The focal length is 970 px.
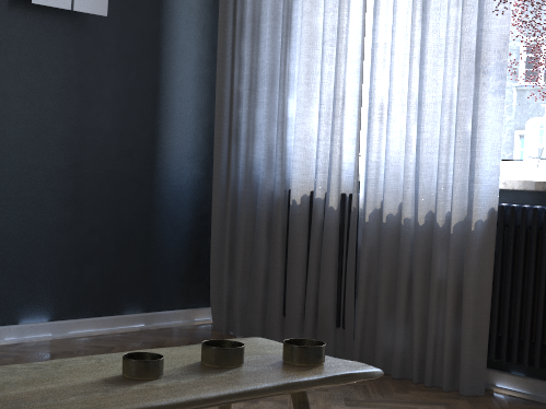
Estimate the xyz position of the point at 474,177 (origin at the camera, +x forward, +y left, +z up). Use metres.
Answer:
(3.76, -0.75, 0.10)

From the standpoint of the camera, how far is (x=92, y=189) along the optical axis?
4.61 metres

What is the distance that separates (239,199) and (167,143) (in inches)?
19.4

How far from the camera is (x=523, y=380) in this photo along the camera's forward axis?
3.84 metres

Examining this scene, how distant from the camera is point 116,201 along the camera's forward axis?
4708 millimetres

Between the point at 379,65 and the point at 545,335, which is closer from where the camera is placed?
the point at 545,335

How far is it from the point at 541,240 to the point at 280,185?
1.30m

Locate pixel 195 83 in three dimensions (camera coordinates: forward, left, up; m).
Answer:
(5.01, 0.40, 0.62)

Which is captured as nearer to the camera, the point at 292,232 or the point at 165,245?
the point at 292,232

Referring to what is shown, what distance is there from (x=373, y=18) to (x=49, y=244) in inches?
69.8

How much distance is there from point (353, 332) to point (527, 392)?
89 centimetres

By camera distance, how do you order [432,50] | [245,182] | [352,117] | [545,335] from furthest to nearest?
[245,182], [352,117], [432,50], [545,335]

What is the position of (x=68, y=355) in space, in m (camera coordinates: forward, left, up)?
(4.11, 0.88, -0.65)

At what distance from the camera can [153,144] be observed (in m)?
4.85

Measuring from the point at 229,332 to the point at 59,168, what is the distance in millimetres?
1194

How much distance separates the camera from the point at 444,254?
12.8ft

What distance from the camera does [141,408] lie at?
129 cm

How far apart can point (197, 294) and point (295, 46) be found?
56.1 inches

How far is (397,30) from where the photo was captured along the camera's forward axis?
13.2ft

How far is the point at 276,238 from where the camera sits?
180 inches

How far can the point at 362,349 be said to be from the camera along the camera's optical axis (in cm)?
418

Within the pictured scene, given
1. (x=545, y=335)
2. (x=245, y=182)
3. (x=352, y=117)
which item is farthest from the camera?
(x=245, y=182)

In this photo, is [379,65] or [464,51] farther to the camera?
[379,65]
